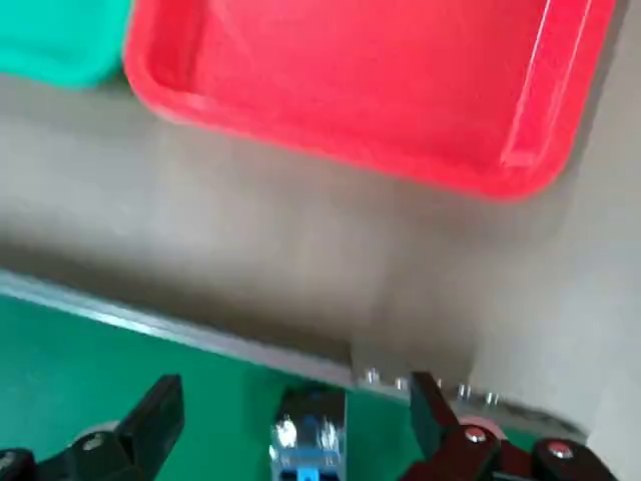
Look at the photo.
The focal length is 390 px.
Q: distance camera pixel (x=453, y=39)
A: ~248 millimetres.
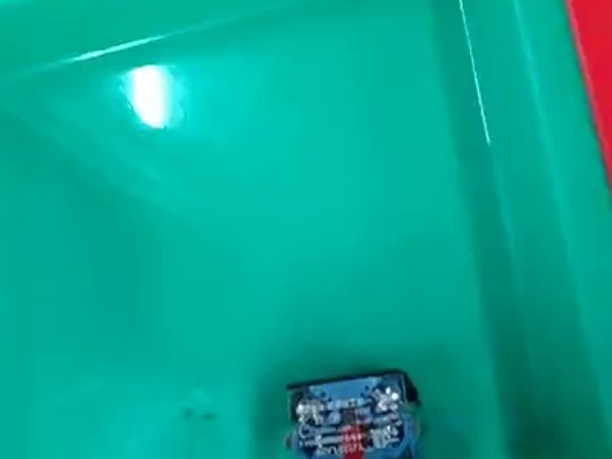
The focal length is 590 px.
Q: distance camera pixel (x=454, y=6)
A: ~209 millimetres.
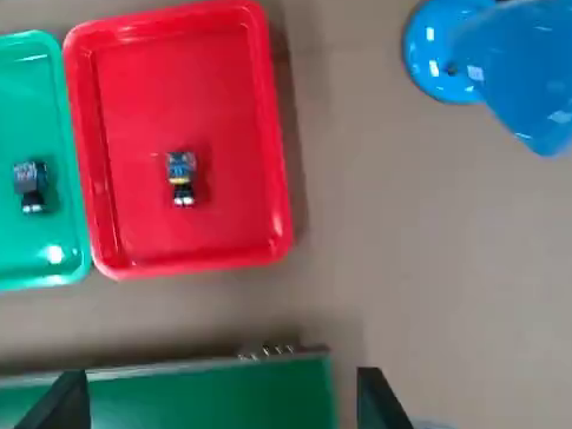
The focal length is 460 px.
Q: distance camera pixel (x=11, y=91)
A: ~591 millimetres.
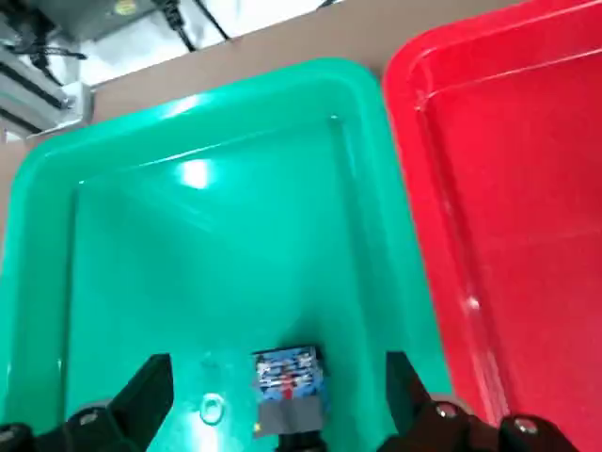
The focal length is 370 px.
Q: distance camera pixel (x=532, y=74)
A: ~218 millimetres.
